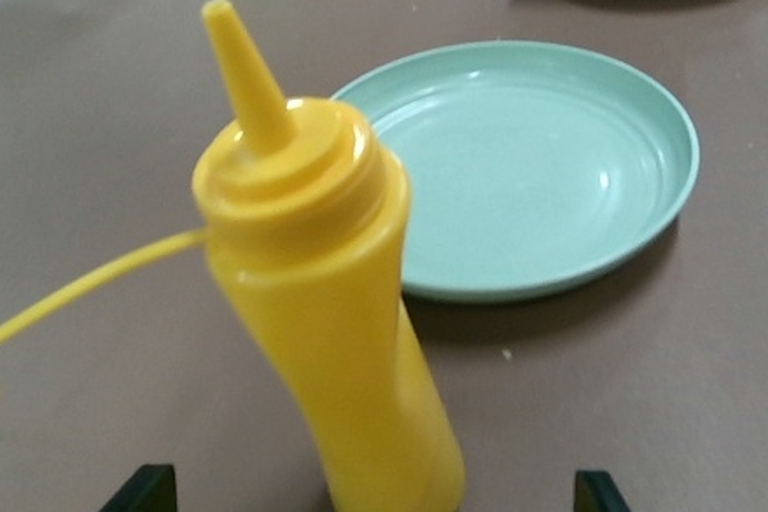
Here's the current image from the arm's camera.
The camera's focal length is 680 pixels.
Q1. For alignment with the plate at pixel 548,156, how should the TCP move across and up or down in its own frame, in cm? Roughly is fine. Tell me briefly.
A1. Move the gripper 8 cm right and 8 cm up.

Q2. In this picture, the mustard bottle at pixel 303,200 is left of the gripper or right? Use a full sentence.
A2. The mustard bottle at pixel 303,200 is positioned to the gripper's left.

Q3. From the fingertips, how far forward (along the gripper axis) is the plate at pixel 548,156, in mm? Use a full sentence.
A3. Only counting the approach direction, the plate at pixel 548,156 is forward of the fingertip plane by 198 mm.

